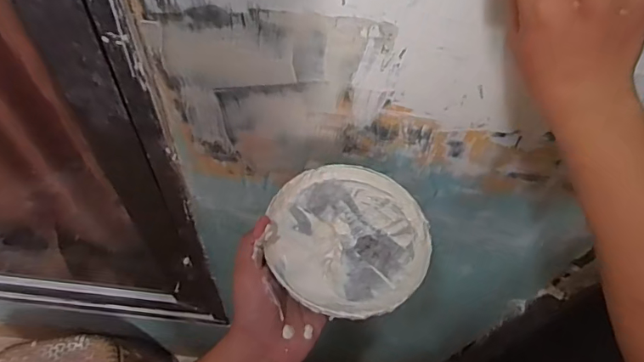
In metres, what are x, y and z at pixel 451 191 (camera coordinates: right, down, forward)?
(0.162, 0.013, 0.609)

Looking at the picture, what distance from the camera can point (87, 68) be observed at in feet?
1.64

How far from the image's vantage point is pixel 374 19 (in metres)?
0.41

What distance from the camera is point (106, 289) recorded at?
1124 millimetres

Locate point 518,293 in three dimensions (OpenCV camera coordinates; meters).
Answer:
(0.341, 0.195, 0.843)

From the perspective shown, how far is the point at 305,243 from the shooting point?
17.59 inches

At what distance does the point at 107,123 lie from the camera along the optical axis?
570mm

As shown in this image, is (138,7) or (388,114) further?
(388,114)

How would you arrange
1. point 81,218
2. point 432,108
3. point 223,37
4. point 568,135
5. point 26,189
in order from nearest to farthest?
point 568,135 → point 223,37 → point 432,108 → point 81,218 → point 26,189

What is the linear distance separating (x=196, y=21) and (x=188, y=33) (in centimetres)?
1.7

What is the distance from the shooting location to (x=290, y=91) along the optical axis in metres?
0.49

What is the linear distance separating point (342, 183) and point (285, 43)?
5.81 inches

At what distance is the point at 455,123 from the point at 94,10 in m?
0.36

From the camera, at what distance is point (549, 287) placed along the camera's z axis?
0.79m

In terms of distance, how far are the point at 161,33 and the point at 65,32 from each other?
0.10 meters

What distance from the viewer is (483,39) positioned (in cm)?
41.1

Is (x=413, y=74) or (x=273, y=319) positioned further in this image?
(x=413, y=74)

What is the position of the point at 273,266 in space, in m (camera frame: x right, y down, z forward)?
(-0.043, 0.075, 0.427)

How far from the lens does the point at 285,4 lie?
405 mm

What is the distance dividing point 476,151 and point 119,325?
1.19 m

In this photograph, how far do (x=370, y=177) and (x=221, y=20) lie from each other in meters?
0.20

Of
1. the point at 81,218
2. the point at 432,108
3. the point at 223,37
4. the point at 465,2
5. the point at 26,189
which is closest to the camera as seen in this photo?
the point at 465,2

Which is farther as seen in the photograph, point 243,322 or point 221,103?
point 221,103
